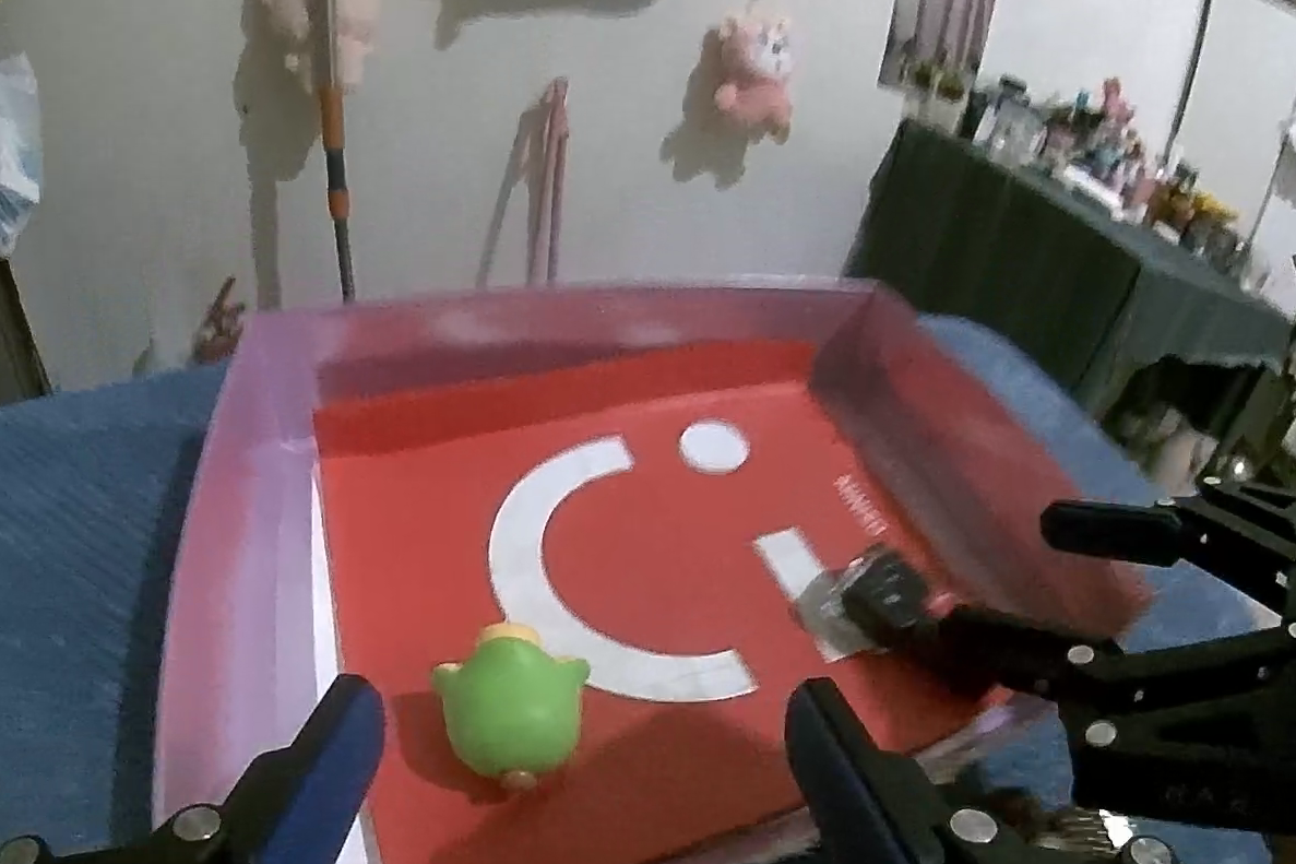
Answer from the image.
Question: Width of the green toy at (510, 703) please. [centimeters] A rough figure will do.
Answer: My estimate is 5 cm.

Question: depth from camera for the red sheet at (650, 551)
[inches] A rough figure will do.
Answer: 11 in or so.

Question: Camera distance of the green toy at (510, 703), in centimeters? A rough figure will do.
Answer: The camera is 18 cm from the green toy at (510, 703).

